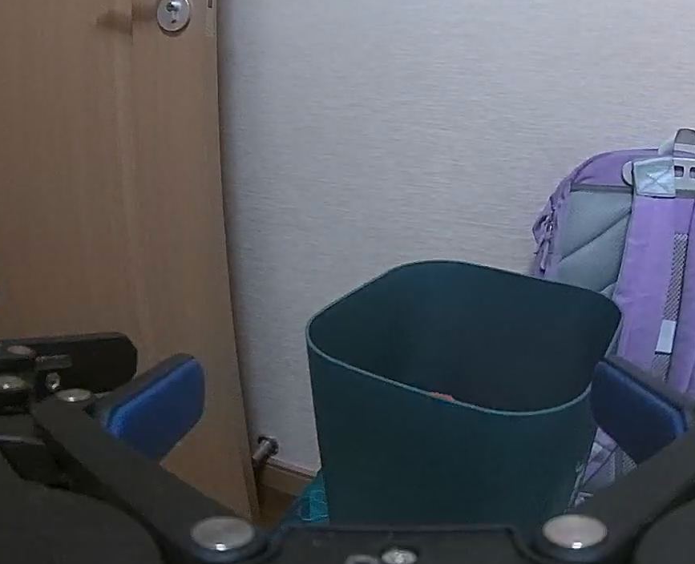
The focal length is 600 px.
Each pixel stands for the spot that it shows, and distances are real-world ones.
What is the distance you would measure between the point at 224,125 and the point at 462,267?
543 mm

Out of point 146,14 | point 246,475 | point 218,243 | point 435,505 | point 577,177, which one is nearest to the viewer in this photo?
point 435,505

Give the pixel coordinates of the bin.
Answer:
(454, 398)

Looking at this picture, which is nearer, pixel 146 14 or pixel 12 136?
pixel 146 14

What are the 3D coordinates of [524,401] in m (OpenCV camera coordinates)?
(0.178, 0.125, 0.583)

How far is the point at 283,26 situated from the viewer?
0.842 meters

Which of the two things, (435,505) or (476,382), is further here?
(476,382)

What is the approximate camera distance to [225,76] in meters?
0.916

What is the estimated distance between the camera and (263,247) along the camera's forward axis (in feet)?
3.296

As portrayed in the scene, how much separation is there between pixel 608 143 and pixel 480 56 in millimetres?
204

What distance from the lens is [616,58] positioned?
0.658 m

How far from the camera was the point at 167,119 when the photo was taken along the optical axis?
803mm

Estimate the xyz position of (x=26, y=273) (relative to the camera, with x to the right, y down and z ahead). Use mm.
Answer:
(-596, -2, 995)

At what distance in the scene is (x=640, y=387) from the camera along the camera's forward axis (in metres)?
0.111

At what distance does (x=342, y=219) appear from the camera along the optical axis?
91.9cm

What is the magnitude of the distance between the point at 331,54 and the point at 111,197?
40.4cm

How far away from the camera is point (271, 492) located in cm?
120.8

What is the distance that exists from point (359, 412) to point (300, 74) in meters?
0.605
